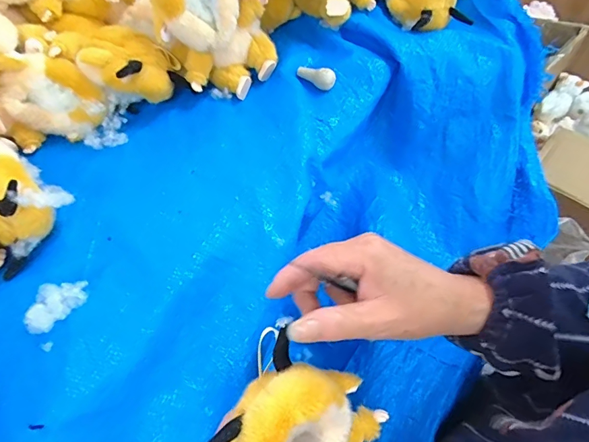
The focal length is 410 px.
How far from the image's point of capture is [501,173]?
50.9 centimetres

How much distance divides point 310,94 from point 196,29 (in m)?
0.138

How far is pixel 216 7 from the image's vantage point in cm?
39.3

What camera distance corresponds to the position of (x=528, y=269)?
0.260 m

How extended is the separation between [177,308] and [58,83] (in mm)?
257

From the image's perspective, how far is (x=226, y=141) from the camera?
43.2cm

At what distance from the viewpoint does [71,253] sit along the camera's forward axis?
1.175 feet

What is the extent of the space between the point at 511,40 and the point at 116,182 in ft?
1.608

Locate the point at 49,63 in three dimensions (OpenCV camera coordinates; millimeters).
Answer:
(-238, -153, 396)

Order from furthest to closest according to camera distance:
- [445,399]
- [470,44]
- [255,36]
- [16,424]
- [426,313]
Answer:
[470,44], [255,36], [445,399], [16,424], [426,313]

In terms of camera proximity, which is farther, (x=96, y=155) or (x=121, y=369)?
(x=96, y=155)

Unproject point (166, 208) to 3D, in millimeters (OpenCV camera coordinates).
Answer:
(-121, -12, 386)

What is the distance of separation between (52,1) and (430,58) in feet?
1.339

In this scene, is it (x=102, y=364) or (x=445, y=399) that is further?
(x=445, y=399)

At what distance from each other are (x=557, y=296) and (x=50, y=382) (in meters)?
0.361

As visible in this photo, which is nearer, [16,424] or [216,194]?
[16,424]

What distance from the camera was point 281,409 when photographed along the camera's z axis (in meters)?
0.238

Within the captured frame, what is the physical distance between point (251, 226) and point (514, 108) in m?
0.361

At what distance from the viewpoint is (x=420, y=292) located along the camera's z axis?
25.0 centimetres

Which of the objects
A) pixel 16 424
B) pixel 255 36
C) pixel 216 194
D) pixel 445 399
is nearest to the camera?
pixel 16 424

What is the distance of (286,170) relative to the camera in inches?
15.63

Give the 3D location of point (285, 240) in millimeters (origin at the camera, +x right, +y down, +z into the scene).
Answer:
(-8, 18, 373)

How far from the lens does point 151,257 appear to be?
1.169 ft
